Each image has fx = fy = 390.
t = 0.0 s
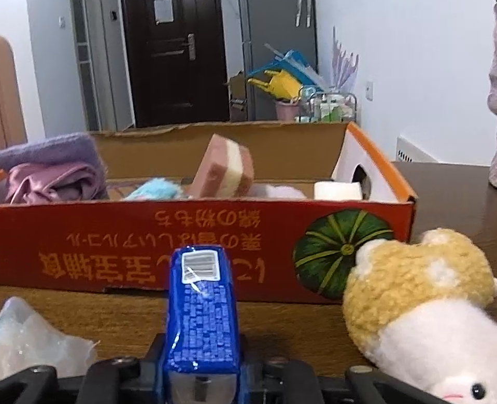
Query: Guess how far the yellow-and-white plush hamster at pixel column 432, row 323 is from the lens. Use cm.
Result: Approximately 14.3 centimetres
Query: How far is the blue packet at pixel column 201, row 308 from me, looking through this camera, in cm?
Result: Approximately 12.2 centimetres
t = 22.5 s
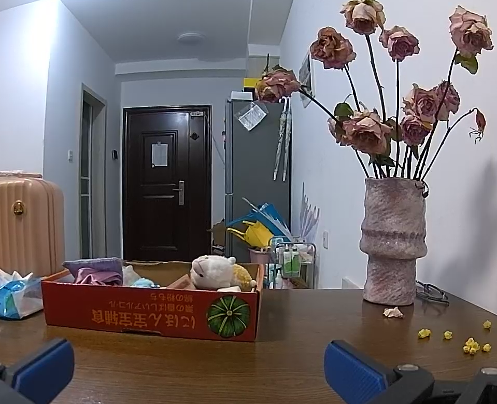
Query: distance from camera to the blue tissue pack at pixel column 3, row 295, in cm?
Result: Approximately 52.1 centimetres
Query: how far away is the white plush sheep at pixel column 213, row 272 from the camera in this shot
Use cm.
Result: Approximately 54.8 centimetres
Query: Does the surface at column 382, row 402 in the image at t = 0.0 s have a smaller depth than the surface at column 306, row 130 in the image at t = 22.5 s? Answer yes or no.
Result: Yes
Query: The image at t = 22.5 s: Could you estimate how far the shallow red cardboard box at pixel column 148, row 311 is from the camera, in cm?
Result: Approximately 49.6 centimetres
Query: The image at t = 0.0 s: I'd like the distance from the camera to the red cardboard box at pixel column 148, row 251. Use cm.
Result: Approximately 22.1 centimetres
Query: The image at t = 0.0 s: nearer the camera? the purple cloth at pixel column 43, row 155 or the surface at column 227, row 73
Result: The purple cloth at pixel column 43, row 155
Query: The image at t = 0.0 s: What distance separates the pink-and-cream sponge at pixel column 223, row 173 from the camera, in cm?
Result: Approximately 24.2 centimetres
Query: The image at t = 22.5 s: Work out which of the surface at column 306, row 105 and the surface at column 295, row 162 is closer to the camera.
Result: The surface at column 306, row 105
